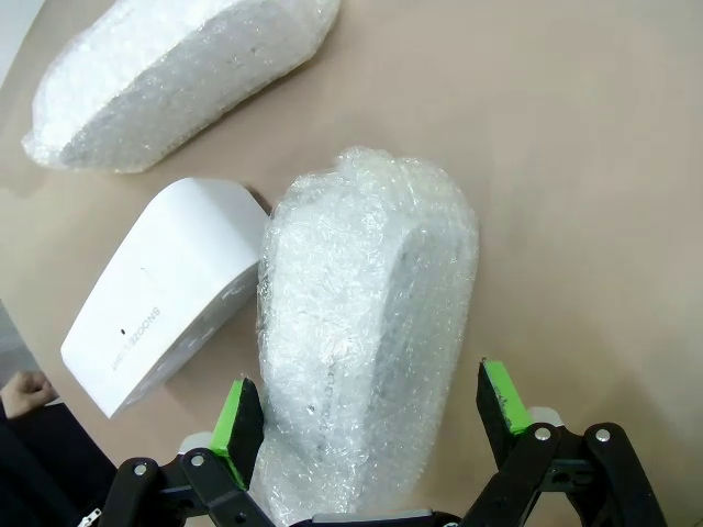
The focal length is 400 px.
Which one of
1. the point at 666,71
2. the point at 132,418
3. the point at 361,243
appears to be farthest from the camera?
the point at 132,418

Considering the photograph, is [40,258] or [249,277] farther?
[40,258]

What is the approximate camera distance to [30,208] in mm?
256

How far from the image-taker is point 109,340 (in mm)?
158

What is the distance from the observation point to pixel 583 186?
0.170 meters

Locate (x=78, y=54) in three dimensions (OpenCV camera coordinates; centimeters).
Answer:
(-12.9, -10.1, 13.6)

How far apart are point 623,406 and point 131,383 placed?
25.9cm

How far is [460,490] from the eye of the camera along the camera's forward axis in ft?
0.677

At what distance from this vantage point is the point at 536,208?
17.8cm

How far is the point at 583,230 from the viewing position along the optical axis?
0.173 meters

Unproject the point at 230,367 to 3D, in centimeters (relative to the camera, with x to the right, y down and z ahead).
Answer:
(-7.2, 6.0, 22.7)

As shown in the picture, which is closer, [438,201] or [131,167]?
[438,201]

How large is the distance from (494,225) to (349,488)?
13.4 cm

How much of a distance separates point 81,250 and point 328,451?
0.237 metres

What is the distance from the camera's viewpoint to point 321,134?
0.196 meters

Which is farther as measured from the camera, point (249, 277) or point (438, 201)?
point (249, 277)

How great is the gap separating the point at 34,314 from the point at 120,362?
208mm

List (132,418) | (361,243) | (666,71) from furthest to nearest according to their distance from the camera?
(132,418)
(666,71)
(361,243)

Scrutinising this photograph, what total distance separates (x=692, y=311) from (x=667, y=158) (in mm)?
86

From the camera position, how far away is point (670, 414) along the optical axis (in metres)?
0.171

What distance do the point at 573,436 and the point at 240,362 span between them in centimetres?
18.5

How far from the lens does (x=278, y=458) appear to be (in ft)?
0.426

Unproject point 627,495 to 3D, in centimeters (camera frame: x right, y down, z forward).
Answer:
(6.1, 5.0, 6.2)
